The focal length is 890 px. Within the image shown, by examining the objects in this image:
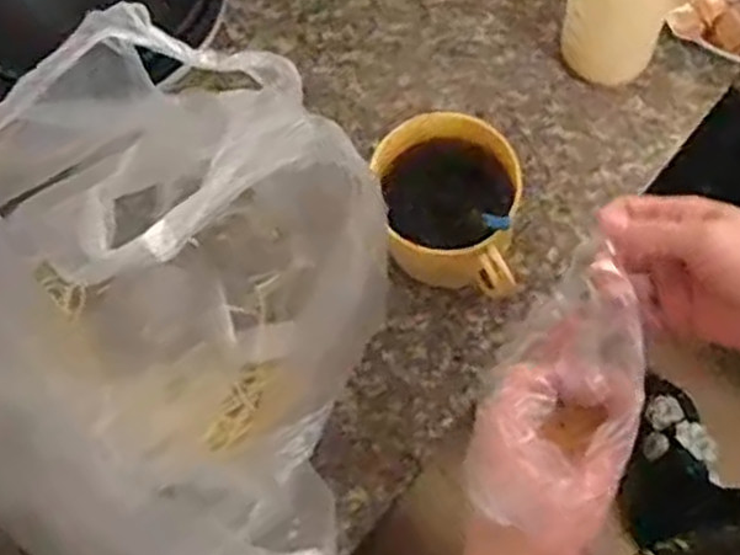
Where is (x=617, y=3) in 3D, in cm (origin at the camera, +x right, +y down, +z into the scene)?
(16.5, -18.3, 56.4)

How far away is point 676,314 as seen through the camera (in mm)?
473

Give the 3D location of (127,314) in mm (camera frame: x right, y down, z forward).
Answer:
(-166, 23, 638)

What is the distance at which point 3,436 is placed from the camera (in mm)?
533

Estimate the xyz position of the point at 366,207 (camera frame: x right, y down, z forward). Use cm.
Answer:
(-0.1, -4.3, 53.1)

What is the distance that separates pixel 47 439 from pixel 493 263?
0.27 m

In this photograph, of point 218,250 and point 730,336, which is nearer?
point 730,336

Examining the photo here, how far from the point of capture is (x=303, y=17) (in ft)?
2.37

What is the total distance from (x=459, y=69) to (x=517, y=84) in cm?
4.8

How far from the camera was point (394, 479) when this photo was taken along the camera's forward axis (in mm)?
614

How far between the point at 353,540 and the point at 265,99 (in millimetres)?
302

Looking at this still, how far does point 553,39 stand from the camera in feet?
2.26

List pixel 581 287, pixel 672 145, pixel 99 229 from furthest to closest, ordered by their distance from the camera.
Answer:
pixel 672 145, pixel 581 287, pixel 99 229

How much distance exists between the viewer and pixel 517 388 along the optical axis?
445mm

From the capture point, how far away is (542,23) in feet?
2.27

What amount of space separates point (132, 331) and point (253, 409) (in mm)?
101

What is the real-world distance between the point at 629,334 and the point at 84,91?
340mm

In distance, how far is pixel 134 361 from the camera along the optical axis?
24.87 inches

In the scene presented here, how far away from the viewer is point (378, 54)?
70.1cm

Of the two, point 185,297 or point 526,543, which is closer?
point 526,543

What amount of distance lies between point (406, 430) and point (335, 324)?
11.5 cm

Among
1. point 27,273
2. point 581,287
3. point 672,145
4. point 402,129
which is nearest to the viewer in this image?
point 581,287

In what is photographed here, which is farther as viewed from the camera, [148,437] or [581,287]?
[148,437]
